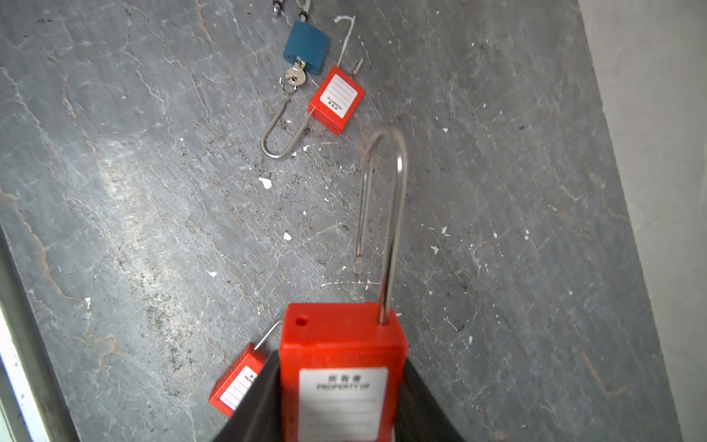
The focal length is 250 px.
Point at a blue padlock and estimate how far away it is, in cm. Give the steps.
Location: (308, 42)
Edges: (287, 40), (325, 55)
Size in the image = sqrt((325 - 287)^2 + (55 - 40)^2) = 41 px
Physical size ≈ 3.7 cm
Depth = focal length * physical size / size in the image = 250 * 3.7 / 41 = 22.6 cm
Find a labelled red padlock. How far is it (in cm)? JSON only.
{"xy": [229, 390], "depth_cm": 20.4}
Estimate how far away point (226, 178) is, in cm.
22.7
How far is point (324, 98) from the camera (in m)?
0.234
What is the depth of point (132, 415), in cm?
20.2
